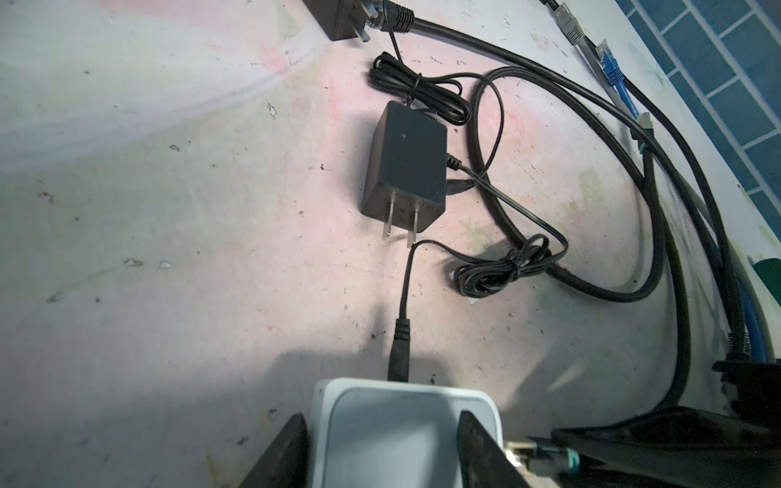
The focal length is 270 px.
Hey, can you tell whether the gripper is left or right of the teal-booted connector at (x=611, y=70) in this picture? left
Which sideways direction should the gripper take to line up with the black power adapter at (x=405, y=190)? right
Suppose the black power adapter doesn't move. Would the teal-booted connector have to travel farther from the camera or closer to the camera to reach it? closer
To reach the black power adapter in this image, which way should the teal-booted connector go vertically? down
